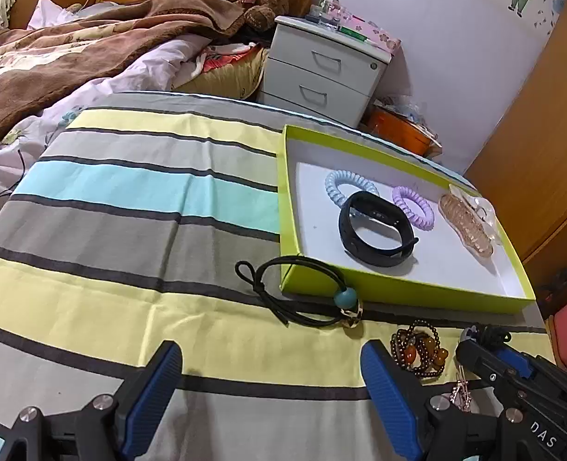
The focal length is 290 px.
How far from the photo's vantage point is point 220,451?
9.7 cm

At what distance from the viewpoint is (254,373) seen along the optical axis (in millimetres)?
128

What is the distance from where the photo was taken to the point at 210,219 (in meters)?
0.185

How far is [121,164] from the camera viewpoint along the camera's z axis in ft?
0.654

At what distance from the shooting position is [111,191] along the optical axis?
0.585ft

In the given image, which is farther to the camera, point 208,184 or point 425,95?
point 425,95

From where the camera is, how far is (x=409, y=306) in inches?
7.39

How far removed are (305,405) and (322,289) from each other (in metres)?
0.066

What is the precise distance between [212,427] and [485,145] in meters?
1.552

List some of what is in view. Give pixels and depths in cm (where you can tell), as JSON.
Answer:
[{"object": "black wristband", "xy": [376, 230], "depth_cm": 22.8}, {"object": "brown bead bracelet", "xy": [418, 350]}, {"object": "lime-green tray", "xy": [390, 290], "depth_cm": 16.3}, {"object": "white nightstand", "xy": [321, 69], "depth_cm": 85.8}, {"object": "striped cloth", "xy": [135, 236], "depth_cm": 16.0}, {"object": "brown blanket", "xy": [42, 55]}]

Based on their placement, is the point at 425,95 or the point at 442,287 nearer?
the point at 442,287

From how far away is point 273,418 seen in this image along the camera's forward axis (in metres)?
0.115

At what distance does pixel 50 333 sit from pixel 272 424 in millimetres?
124

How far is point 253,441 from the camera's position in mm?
105

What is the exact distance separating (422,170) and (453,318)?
0.526 ft

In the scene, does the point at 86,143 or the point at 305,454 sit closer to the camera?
the point at 305,454

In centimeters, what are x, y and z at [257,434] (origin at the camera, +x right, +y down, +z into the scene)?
(-1.1, 9.4, 10.8)

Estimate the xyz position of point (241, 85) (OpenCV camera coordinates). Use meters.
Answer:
(-0.135, -0.494, 0.868)
